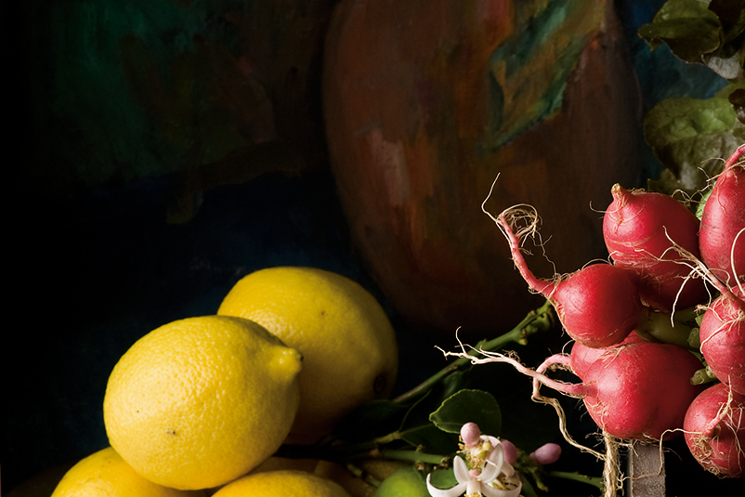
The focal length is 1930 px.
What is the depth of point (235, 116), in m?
0.937
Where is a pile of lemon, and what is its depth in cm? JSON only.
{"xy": [227, 463], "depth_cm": 82.1}
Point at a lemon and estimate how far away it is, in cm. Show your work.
Location: (202, 400)
Edges: (110, 436), (300, 362)
Apparent size = sqrt((300 - 110)^2 + (436 - 362)^2) = 204 px
Real size: about 8.6 cm
Distance from the camera = focal length * real size / apparent size = 1930 * 8.6 / 204 = 81.4 cm
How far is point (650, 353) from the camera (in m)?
0.689
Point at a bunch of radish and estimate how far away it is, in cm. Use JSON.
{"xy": [728, 338], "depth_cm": 66.2}
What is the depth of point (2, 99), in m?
0.937
